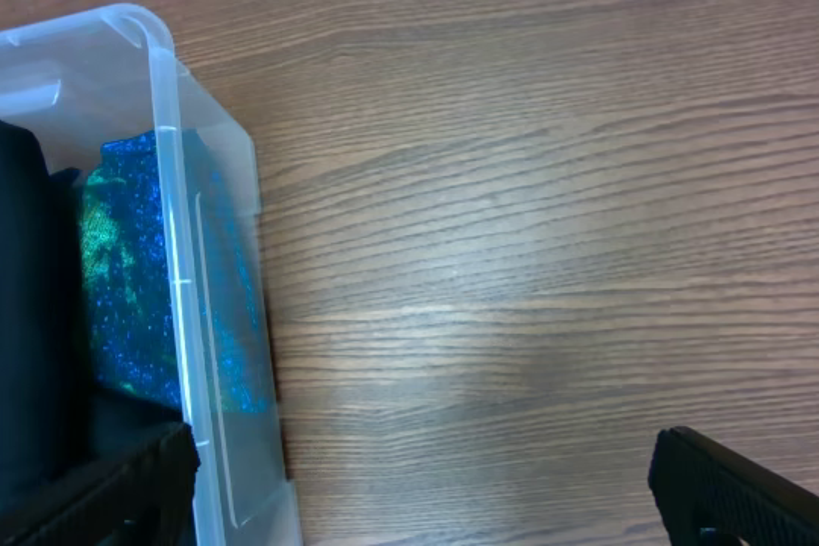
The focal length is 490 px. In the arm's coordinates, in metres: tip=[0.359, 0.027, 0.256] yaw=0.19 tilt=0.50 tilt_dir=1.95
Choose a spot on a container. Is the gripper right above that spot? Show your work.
Container: at (79, 76)
Going straight down, the gripper lands at: (463, 341)
Error right in the picture ~ -0.232 m
Error up in the picture ~ 0.167 m
Picture right, in the arm's axes = (cos(yaw), sin(yaw)) = (cos(0.19), sin(0.19)) = (0.982, 0.189)
Picture up, in the arm's axes = (-sin(yaw), cos(yaw)) = (-0.189, 0.982)
Move = error right * picture right + error up * picture up = -0.232 * (0.982, 0.189) + 0.167 * (-0.189, 0.982) = (-0.259, 0.120) m
New position = tip + move = (0.359, 0.027) + (-0.259, 0.120) = (0.100, 0.147) m
Length of the move = sqrt((-0.259)**2 + 0.120**2) = 0.285 m
Lined up (within 0.02 m)? 0.285 >= 0.02, so no
